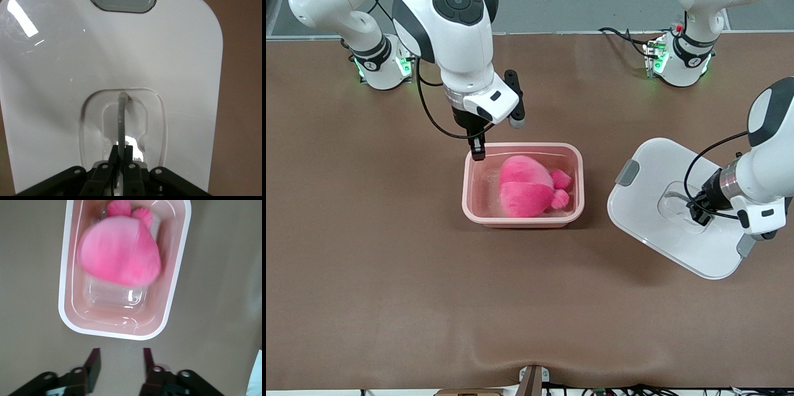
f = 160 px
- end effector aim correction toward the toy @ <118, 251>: Left 13 millimetres, up 134 millimetres
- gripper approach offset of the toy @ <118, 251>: 163 millimetres
